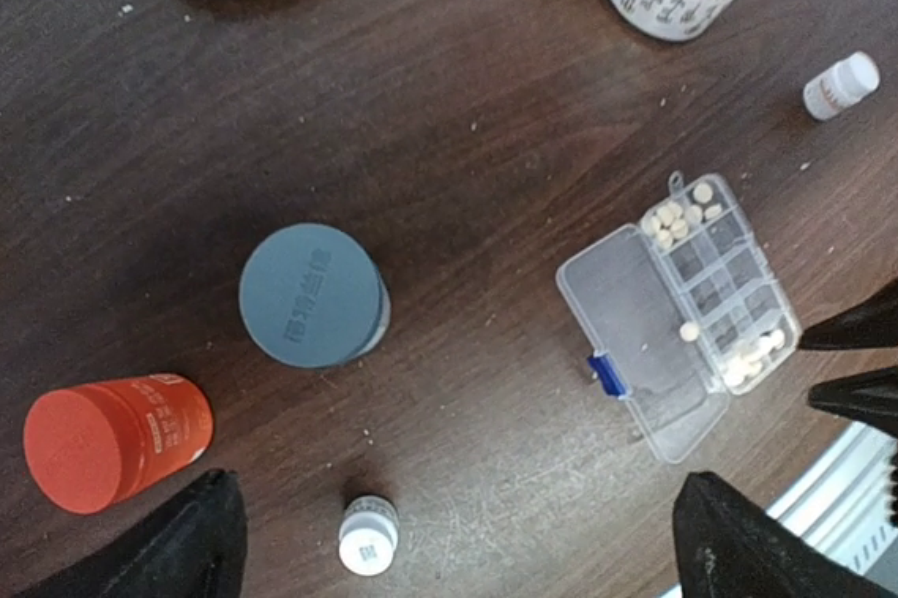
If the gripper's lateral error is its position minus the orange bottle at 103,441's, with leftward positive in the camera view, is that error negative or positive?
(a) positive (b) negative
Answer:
b
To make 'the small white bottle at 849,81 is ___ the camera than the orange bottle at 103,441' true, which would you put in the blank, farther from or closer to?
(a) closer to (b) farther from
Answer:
b
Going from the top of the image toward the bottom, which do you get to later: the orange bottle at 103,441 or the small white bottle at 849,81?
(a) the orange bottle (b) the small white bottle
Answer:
a
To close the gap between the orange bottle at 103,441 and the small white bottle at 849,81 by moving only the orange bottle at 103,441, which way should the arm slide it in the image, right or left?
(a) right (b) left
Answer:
a
